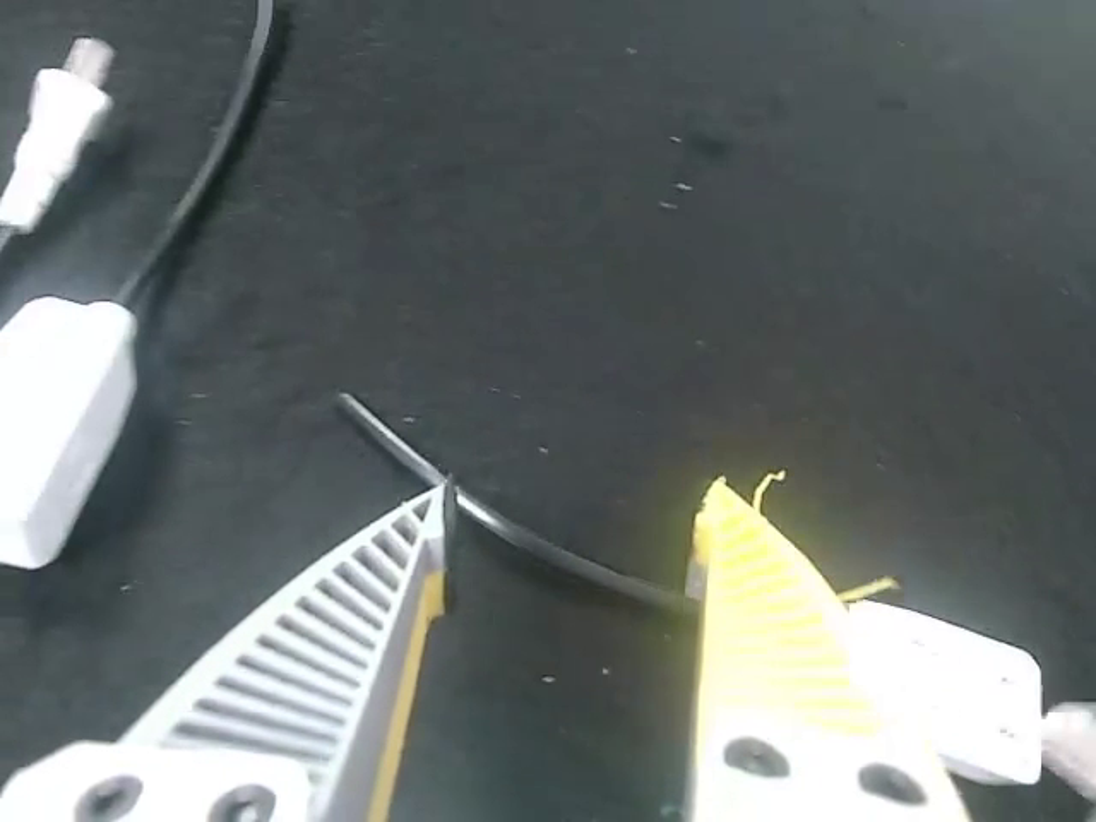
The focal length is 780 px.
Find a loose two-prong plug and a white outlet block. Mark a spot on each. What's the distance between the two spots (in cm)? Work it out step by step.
Loose two-prong plug: pixel (52, 122), depth ≈ 19.1 cm
White outlet block: pixel (62, 422), depth ≈ 15.0 cm
Gap in the image plane ≈ 7.7 cm
Depth gap = 19.1 - 15.0 = 4.1 cm
Distance = √(gap in the image plane² + depth gap²) = √(7.7² + 4.1²) = 8.7 cm
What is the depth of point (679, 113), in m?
0.289
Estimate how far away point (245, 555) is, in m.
0.176
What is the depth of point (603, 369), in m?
0.222
